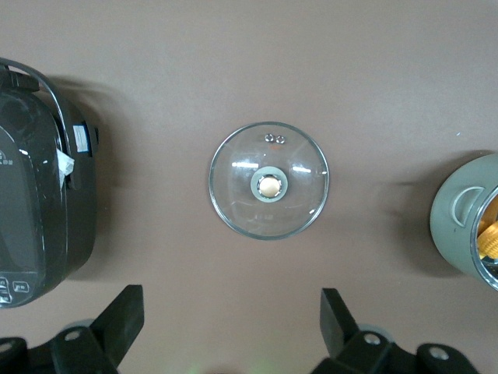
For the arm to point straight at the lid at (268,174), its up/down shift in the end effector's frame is 0.06 m up.
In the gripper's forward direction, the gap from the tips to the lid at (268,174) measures 0.40 m.
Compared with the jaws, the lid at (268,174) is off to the right.
